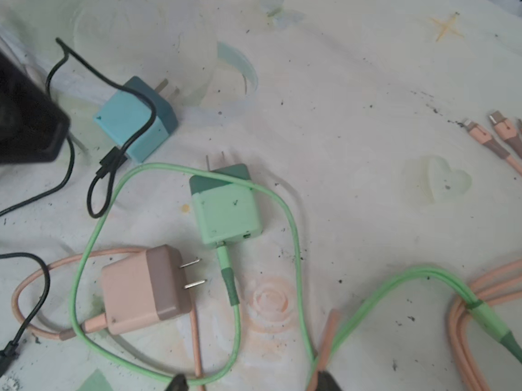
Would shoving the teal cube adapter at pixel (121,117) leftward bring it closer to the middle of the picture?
no

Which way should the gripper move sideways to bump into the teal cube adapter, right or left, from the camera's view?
left

